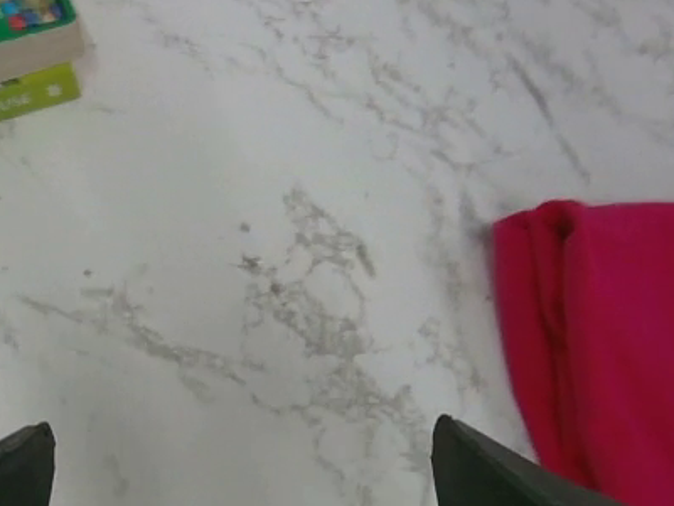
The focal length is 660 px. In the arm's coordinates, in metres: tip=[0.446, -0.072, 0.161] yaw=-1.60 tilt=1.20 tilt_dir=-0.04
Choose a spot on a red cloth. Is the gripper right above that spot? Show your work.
Red cloth: pixel (639, 307)
Where the gripper would land: (233, 504)
Error right in the picture ≈ 0.177 m
Error up in the picture ≈ 0.081 m
Picture right, in the arm's axes = (cos(yaw), sin(yaw)) = (cos(-1.60), sin(-1.60)) = (-0.029, -1.000)
Picture up, in the arm's axes = (-sin(yaw), cos(yaw)) = (1.000, -0.029)
Move = error right · picture right + error up · picture up = 0.177 · (-0.029, -1.000) + 0.081 · (1.000, -0.029) = (0.076, -0.179) m
Goal = tip + move = (0.446, -0.072) + (0.076, -0.179) = (0.522, -0.251) m
Distance to move = √(0.076² + (-0.179)²) = 0.194 m
Lined up (within 0.02 m)? 0.194 ≥ 0.02, so no
